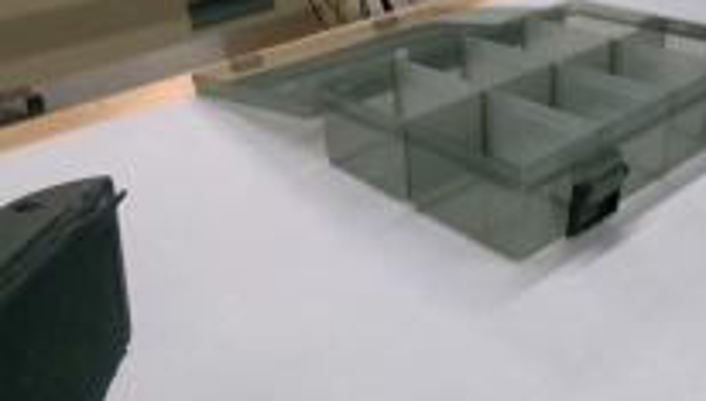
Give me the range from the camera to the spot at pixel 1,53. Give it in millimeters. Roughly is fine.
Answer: About 1362 millimetres from the camera.
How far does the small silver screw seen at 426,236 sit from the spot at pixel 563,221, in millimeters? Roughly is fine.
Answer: I can't answer that: there isn't a small silver screw in the photo.
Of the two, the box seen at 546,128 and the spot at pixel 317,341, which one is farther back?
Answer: My answer is the box seen at 546,128.
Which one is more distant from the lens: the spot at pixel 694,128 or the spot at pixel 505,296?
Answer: The spot at pixel 694,128 is more distant.
